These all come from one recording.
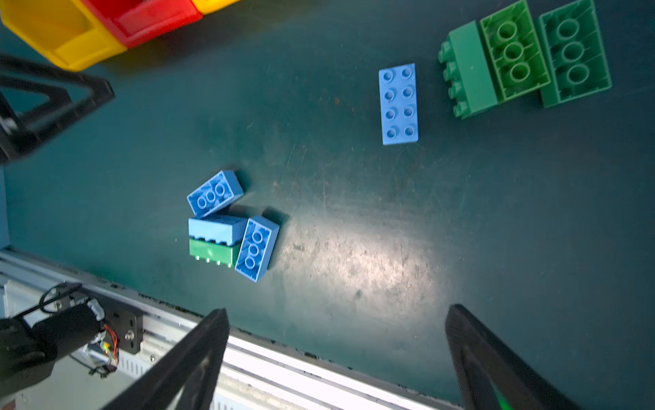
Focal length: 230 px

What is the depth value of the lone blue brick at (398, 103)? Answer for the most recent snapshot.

around 21.0 cm

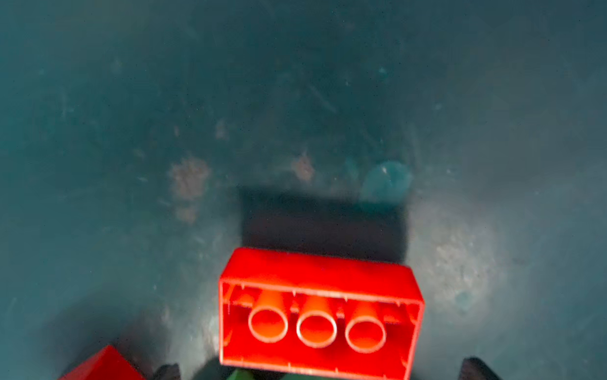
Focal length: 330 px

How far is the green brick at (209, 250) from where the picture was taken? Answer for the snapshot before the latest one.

around 27.5 cm

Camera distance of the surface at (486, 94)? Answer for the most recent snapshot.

around 10.1 cm

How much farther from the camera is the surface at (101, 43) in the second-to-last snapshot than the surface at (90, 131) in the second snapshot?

17.0 cm

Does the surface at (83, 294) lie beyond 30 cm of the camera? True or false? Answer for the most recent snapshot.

false

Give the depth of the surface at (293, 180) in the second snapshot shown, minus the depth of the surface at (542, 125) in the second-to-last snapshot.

-8.4 cm

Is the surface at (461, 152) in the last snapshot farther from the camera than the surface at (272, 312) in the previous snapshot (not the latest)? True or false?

false

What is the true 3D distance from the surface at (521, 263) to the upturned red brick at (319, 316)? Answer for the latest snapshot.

around 7.4 cm

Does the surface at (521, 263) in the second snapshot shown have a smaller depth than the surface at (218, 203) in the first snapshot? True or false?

true

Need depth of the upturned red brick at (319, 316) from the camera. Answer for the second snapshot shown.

around 10.9 cm

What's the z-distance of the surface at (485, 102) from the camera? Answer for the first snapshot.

around 18.2 cm

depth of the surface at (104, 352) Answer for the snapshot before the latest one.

around 38.4 cm

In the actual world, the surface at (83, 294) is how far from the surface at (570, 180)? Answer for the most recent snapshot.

around 18.3 cm

